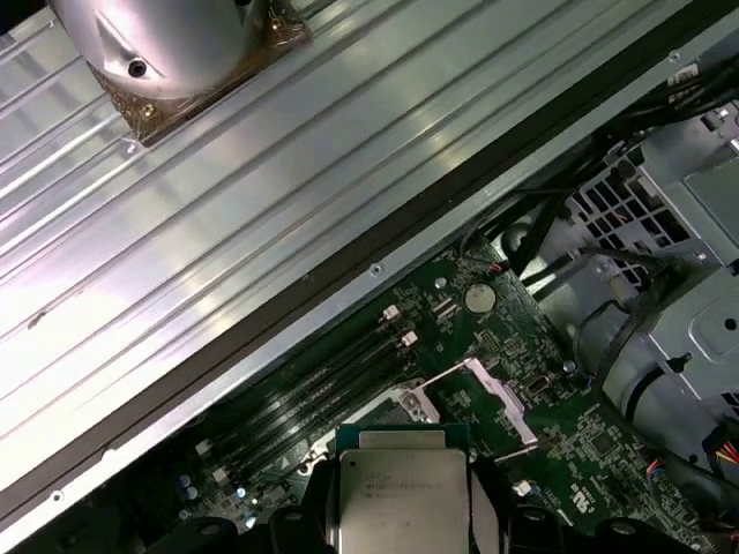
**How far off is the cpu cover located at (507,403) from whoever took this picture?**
0.252 meters

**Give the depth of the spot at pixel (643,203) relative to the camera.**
0.252 meters

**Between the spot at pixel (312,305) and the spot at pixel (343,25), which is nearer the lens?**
the spot at pixel (312,305)

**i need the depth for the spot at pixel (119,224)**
0.357 meters

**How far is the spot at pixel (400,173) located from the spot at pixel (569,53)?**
0.163 meters

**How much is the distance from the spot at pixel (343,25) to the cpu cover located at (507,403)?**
0.309 meters

